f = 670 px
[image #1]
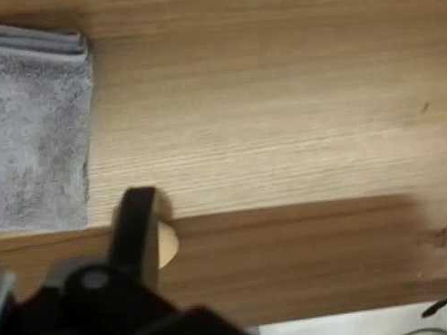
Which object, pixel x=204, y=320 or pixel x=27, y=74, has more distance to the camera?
Comparing pixel x=204, y=320 with pixel x=27, y=74, the object at greater depth is pixel x=27, y=74.
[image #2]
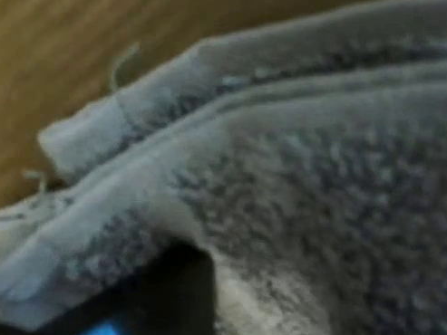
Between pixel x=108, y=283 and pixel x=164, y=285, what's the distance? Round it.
The distance of pixel x=108, y=283 from pixel x=164, y=285 is about 1 centimeter.
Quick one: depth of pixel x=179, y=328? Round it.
From the viewpoint of this photo, pixel x=179, y=328 is 9 centimeters away.
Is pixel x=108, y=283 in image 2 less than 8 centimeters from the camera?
No.
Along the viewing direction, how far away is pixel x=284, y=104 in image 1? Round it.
Pixel x=284, y=104 in image 1 appears at a camera distance of 48 centimeters.
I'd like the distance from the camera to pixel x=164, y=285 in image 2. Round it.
By my estimate, pixel x=164, y=285 in image 2 is 11 centimeters from the camera.
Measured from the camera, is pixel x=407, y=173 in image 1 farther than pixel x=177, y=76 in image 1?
Yes.
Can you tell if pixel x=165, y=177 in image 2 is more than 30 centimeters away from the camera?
No.
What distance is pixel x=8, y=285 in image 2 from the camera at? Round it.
Pixel x=8, y=285 in image 2 lies at roughly 13 centimeters from the camera.
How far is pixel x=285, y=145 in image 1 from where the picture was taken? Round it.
The distance from the camera to pixel x=285, y=145 in image 1 is 51 centimeters.
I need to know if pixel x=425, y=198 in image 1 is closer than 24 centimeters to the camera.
No.
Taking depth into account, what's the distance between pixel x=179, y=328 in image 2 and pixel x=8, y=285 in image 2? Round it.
The segment joining pixel x=179, y=328 in image 2 and pixel x=8, y=285 in image 2 has a length of 5 centimeters.
